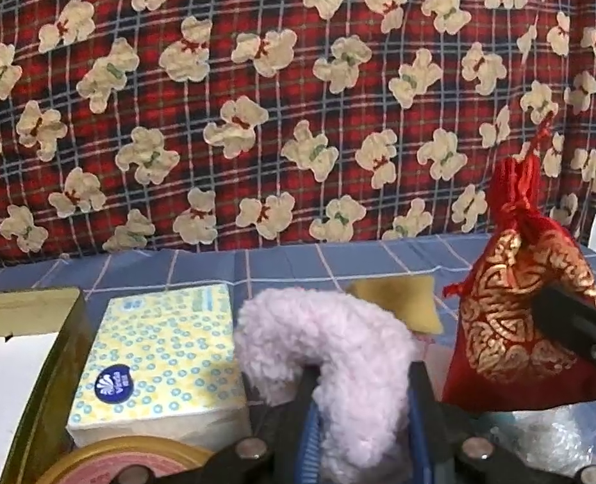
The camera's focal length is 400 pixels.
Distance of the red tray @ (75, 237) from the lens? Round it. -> Not found
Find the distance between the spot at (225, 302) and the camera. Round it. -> 25 centimeters
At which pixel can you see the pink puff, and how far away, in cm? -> (338, 356), 10 centimeters
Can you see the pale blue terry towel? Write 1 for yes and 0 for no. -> 0
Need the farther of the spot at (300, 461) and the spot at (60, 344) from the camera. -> The spot at (60, 344)
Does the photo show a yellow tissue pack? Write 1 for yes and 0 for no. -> 1
